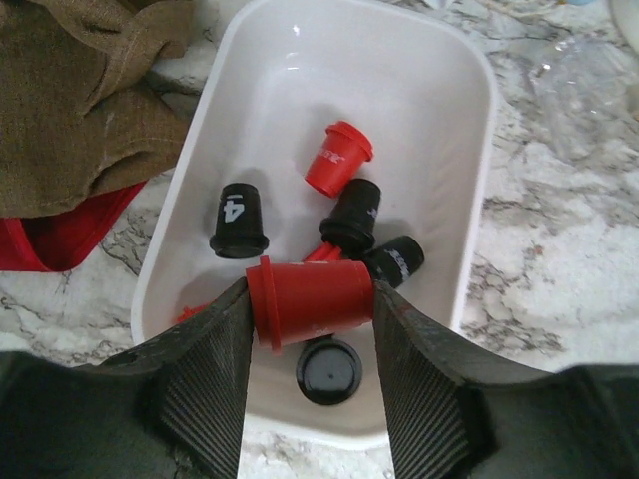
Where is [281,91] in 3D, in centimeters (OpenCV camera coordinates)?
(-2.8, -10.8, 28.1)

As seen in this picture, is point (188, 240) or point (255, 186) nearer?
point (188, 240)

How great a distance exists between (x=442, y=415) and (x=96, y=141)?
261mm

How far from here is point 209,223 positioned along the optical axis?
0.252 m

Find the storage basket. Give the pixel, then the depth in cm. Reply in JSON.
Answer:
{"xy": [449, 80], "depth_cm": 25.2}

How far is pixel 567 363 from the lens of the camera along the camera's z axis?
0.265 meters

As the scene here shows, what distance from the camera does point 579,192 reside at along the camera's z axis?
289 millimetres

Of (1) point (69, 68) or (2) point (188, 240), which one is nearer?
(2) point (188, 240)

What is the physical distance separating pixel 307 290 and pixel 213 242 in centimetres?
11.5

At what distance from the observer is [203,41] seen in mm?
289

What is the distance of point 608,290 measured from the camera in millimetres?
277

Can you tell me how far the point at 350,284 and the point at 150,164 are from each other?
0.165 m

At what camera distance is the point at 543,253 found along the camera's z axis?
0.914ft

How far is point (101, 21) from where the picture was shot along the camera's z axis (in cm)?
20.6

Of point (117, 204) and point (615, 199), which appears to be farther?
point (615, 199)

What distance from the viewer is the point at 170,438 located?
2.55 inches

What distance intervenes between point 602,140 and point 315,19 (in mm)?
236

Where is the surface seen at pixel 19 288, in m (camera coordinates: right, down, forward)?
(-0.193, 0.031, 0.248)
